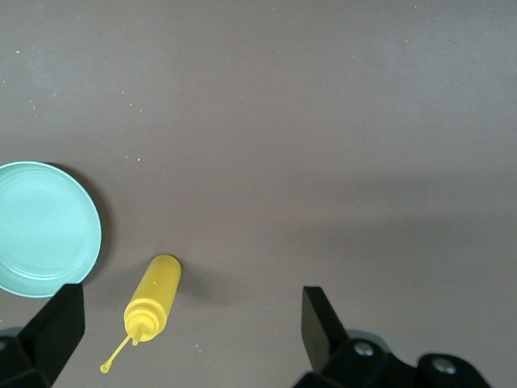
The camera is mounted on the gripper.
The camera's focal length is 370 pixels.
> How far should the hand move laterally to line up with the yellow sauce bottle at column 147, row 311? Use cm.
Approximately 7 cm left.
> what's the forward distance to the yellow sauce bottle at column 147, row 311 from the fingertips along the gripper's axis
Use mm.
Still 225 mm.
